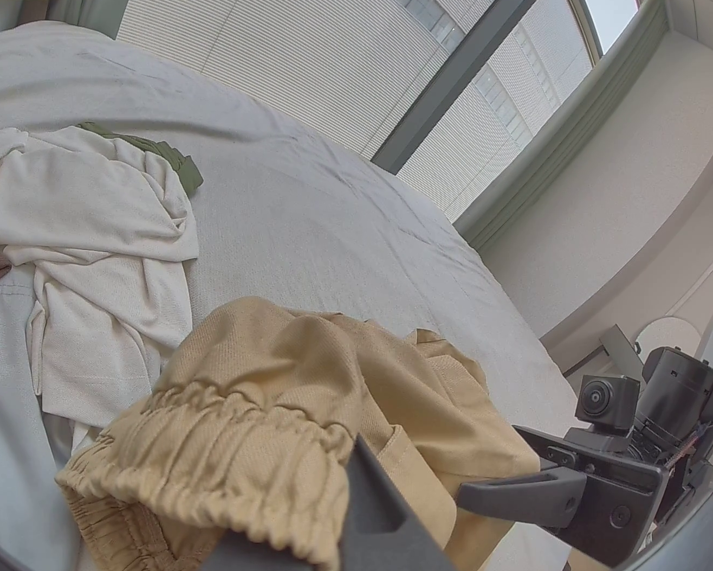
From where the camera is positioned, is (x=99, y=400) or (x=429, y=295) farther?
(x=429, y=295)

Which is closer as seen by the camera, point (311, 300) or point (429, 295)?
point (311, 300)

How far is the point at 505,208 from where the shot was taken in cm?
178.4

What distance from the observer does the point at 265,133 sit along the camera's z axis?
23.67 inches

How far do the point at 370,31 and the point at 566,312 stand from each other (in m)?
1.94

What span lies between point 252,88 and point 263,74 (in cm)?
7.3

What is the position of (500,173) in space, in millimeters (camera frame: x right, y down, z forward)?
(990, -743, 1741)

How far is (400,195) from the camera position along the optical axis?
1048 mm

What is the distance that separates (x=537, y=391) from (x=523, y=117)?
1.67m

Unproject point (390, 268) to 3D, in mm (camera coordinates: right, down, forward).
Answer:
(62, -31, 510)

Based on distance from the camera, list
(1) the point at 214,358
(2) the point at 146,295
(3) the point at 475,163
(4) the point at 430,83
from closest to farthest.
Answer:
(1) the point at 214,358 → (2) the point at 146,295 → (4) the point at 430,83 → (3) the point at 475,163

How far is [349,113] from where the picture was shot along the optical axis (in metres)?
1.21

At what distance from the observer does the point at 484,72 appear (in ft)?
3.87

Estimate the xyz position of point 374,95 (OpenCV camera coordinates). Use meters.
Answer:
(0.106, -0.910, 1.192)

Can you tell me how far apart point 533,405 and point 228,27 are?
1477mm

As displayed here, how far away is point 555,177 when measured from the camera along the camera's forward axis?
1721 mm

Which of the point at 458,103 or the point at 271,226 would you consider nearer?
the point at 271,226

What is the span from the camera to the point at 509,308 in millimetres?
1010

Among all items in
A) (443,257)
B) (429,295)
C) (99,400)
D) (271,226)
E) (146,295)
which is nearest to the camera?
(99,400)

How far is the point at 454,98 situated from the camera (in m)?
1.19

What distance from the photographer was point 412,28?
3.271ft

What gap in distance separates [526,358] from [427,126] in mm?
1141

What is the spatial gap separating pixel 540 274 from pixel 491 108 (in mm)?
1114
